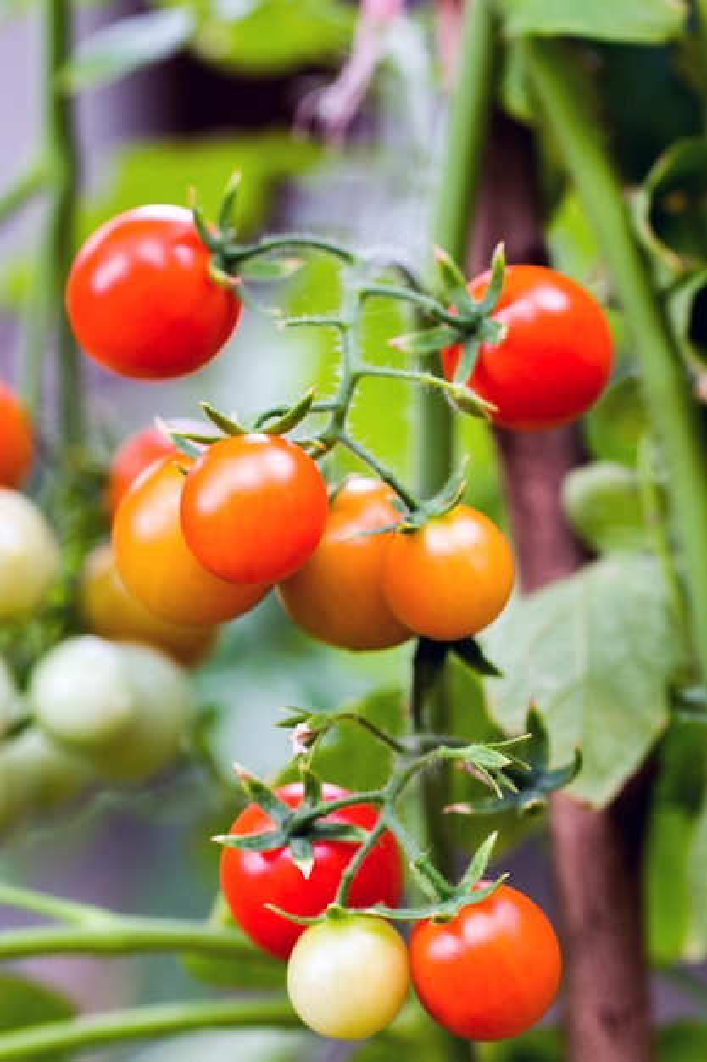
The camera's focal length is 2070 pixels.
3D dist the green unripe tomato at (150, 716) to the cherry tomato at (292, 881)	15.0 cm.
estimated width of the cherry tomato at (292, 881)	2.7 cm.
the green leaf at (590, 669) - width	3.9 cm.
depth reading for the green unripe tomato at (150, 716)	45.1 cm.
